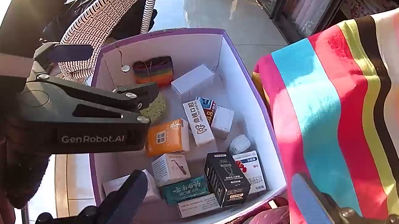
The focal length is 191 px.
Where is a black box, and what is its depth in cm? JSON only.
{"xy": [226, 176], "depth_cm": 24.9}
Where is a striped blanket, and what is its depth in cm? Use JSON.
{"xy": [355, 123], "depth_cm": 21.9}
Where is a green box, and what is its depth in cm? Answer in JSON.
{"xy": [186, 189], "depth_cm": 27.0}
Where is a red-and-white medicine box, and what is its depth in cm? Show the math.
Location: (249, 170)
Endpoints: (244, 152), (257, 193)
Span in pixels = √((257 - 244)² + (193 - 152)²) = 43 px
Physical span ≈ 6.7 cm
Depth = focal length · physical span / span in pixels = 191 · 6.7 / 43 = 29.8 cm
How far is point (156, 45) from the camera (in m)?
0.323
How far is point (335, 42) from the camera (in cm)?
23.0
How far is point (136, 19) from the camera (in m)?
0.452
